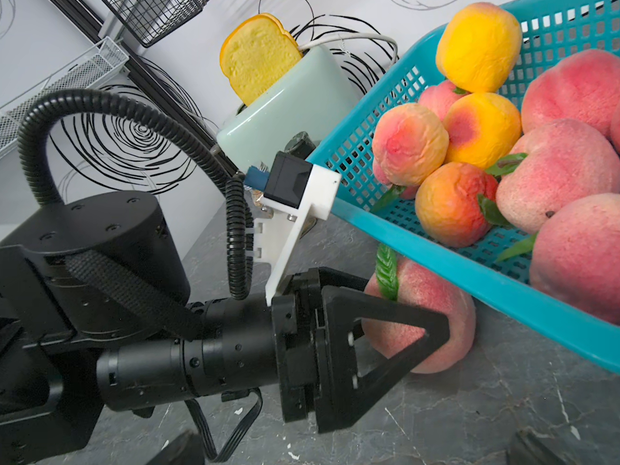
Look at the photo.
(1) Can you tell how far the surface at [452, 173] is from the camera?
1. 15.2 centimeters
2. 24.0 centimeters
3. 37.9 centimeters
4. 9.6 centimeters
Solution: 2
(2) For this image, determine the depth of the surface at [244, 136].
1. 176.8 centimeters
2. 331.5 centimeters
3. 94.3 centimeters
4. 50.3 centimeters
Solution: 4
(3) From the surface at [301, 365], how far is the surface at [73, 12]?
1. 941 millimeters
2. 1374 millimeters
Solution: 1
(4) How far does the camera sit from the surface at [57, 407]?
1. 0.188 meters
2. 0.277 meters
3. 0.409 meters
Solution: 1
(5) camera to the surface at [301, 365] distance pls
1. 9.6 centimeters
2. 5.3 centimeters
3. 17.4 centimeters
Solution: 3
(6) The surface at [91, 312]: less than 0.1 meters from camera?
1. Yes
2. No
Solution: 2
